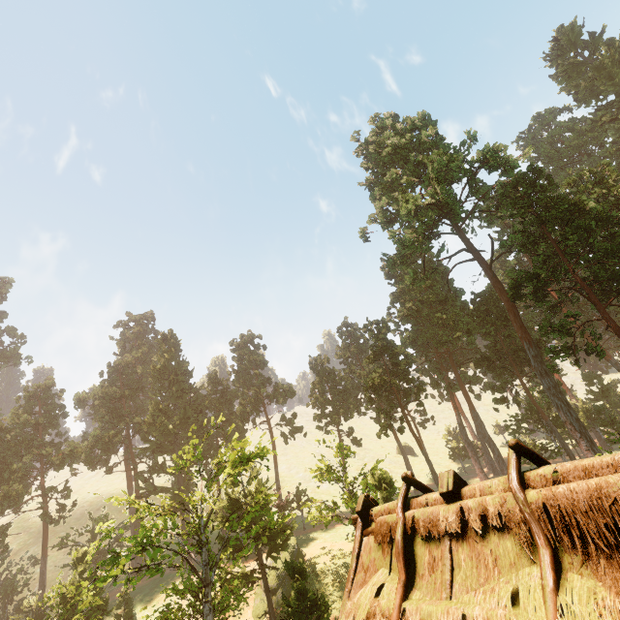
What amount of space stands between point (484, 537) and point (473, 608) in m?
0.77

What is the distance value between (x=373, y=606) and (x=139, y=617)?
134ft

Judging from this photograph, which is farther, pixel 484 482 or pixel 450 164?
pixel 450 164

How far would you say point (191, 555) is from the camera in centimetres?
1777

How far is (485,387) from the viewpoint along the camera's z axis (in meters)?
49.3

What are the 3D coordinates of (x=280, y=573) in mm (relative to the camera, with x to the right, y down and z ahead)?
(-2767, 24722, 29031)

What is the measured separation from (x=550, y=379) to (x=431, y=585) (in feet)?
112

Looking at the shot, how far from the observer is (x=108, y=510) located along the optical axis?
6334 centimetres

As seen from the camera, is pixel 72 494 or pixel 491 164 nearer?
pixel 491 164

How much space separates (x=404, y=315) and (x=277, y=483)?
1246 inches

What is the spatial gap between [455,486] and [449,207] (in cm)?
3605

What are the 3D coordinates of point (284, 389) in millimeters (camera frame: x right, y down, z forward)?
(-4436, 13809, 53562)

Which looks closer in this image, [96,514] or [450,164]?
[450,164]

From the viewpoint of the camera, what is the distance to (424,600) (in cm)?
395

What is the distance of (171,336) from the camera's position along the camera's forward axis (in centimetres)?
5272

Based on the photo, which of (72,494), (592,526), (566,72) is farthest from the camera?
(72,494)

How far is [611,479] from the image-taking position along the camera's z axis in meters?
3.08

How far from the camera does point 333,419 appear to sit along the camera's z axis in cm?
4700

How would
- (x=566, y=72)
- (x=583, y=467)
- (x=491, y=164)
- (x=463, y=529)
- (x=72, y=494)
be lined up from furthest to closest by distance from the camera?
(x=72, y=494)
(x=566, y=72)
(x=491, y=164)
(x=463, y=529)
(x=583, y=467)

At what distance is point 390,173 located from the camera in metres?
39.9

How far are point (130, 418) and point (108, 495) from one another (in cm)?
3645

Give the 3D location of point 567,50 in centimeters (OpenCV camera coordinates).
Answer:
(4947, -4984, 5962)

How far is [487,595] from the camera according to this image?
3.41 metres
